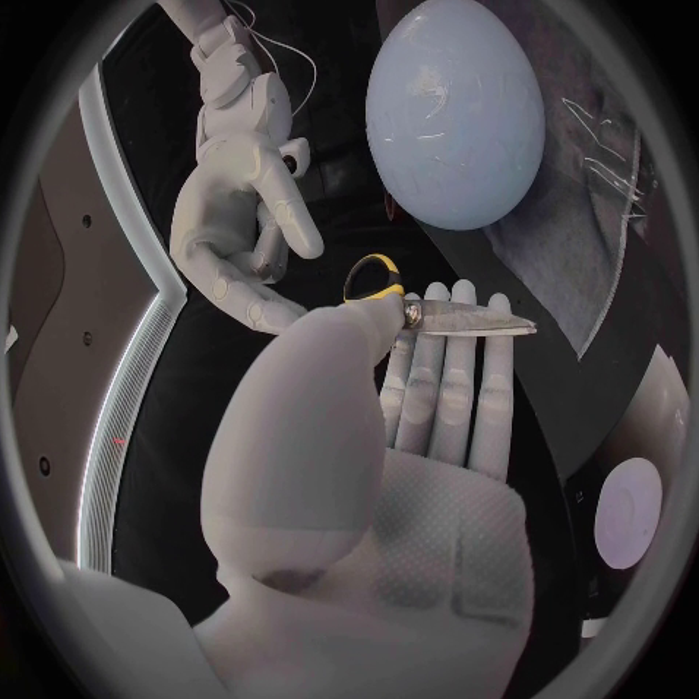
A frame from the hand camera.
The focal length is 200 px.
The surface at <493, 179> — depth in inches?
The z-distance from the camera to the surface at <493, 179> is 4.2 inches.
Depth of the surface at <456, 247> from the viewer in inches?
The camera sees the surface at <456, 247> at a depth of 13.1 inches.
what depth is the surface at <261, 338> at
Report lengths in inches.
The depth of the surface at <261, 338> is 33.8 inches.
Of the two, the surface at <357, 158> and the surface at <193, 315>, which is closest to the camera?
Looking at the surface at <357, 158> and the surface at <193, 315>, what sits nearer the lens is the surface at <357, 158>.
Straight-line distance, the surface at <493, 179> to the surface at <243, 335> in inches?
The surface at <243, 335> lies at a distance from the surface at <493, 179> of about 39.8 inches.
